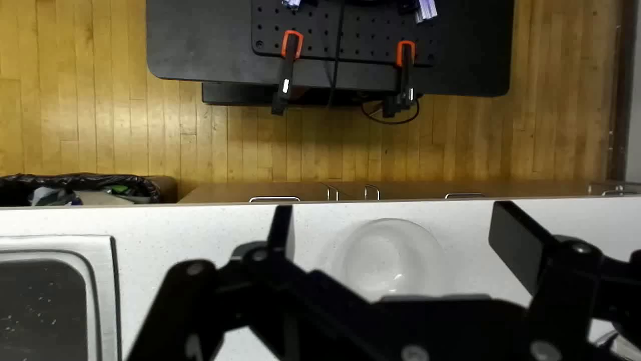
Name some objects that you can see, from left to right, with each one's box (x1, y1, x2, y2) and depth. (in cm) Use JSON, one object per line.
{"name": "trash bin", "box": [0, 173, 177, 207], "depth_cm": 89.7}
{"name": "metal sink", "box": [0, 236, 121, 361], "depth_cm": 58.9}
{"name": "black perforated board", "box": [251, 0, 513, 67], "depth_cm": 62.8}
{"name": "orange black clamp", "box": [271, 30, 304, 115], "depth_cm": 54.2}
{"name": "orange black clamp", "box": [383, 41, 416, 118], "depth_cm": 57.5}

